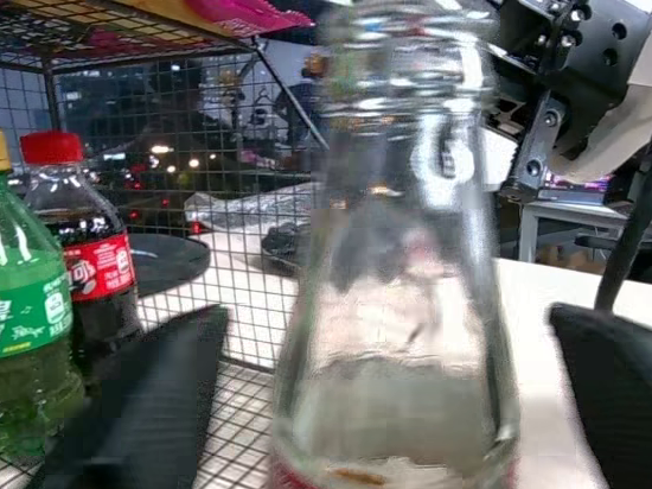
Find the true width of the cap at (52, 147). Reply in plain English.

To fit around the cap at (52, 147), the fingers should spread 0.7 inches.

